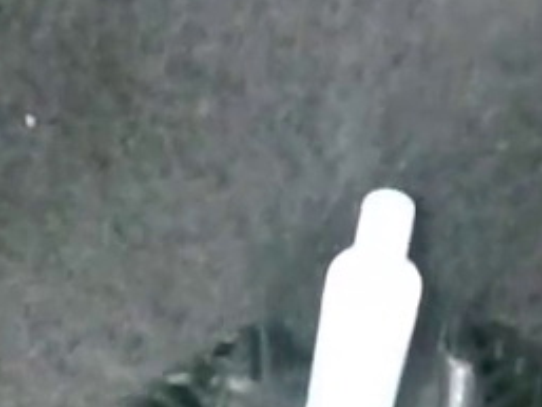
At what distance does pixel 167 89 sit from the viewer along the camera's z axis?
10.7 centimetres

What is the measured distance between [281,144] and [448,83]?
0.066 ft

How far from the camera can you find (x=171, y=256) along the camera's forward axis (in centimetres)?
11.8

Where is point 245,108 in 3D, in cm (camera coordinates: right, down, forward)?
(-0.3, -1.0, 10.6)

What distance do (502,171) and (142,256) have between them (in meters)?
0.045

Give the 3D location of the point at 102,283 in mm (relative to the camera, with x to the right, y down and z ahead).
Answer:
(-21, 10, 123)

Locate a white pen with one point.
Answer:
(351, 370)

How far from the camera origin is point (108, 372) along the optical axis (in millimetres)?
130

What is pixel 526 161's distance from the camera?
0.337 feet

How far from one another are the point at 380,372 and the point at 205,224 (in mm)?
29

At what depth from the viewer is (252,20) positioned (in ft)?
0.329

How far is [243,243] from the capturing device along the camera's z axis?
115mm

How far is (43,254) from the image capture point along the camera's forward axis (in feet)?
0.402

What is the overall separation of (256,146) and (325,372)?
3.3cm

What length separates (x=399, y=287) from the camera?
11.4 cm
